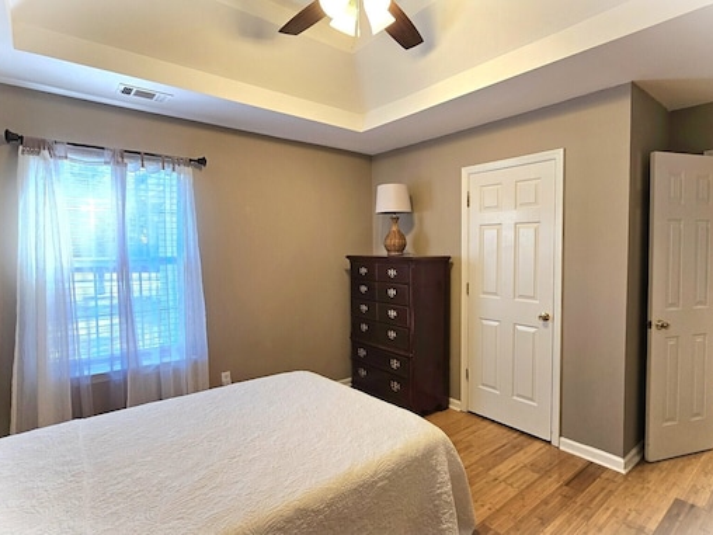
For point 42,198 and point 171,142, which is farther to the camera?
point 171,142

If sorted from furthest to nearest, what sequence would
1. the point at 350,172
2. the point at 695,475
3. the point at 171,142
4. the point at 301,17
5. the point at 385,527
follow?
1. the point at 350,172
2. the point at 171,142
3. the point at 695,475
4. the point at 301,17
5. the point at 385,527

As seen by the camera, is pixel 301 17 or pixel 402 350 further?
pixel 402 350

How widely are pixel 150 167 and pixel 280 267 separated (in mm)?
1259

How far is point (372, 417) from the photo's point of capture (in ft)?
5.53

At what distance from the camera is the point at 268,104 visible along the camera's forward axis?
2.73 meters

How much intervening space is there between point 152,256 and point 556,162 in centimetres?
289

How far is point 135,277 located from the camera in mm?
2683

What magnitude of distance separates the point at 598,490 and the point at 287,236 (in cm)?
285

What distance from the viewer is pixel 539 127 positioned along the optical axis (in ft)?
8.76

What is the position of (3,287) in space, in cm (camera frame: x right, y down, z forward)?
(-212, 12, 234)

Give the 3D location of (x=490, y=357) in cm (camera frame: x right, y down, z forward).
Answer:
(108, 72, 306)

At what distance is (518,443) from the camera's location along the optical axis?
2707mm

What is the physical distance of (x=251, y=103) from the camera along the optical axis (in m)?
2.65

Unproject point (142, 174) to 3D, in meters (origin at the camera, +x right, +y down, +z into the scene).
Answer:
(-1.50, -0.65, 2.71)

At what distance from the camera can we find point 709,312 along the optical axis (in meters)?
2.51

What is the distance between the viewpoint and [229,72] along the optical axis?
2.53 meters

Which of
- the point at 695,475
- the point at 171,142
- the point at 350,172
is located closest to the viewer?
the point at 695,475

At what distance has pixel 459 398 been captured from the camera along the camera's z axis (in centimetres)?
328

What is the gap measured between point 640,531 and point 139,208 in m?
3.45

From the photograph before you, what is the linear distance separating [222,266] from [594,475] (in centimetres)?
294

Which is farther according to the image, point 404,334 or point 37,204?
point 404,334

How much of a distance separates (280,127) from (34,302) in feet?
6.65
